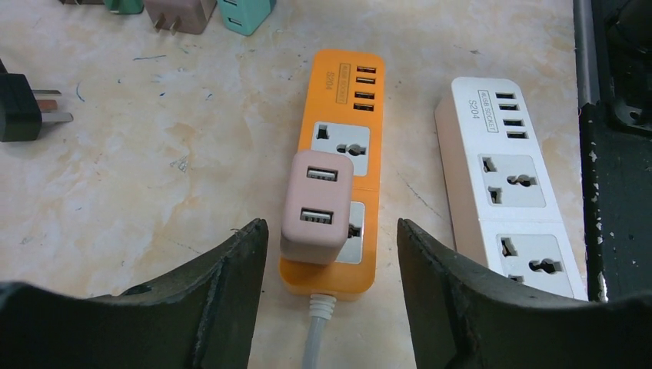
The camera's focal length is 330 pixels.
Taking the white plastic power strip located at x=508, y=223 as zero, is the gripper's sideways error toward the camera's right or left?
left

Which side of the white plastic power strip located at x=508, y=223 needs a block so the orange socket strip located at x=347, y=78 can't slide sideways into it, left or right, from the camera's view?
left

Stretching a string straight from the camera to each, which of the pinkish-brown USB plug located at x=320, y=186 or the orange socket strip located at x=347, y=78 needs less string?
the pinkish-brown USB plug

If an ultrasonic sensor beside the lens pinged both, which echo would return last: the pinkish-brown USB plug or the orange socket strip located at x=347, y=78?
the orange socket strip

